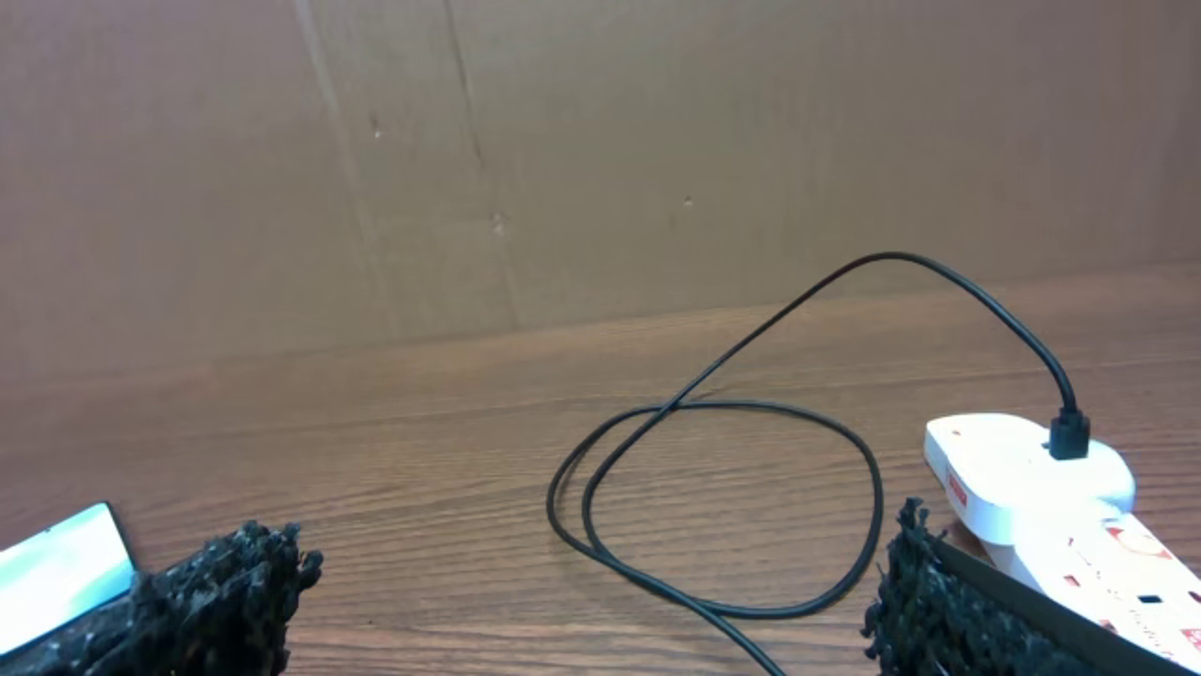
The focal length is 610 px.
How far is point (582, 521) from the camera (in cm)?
37.2
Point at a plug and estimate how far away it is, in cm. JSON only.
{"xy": [1070, 425], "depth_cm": 26.5}
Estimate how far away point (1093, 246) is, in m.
0.561
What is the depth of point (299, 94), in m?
0.586
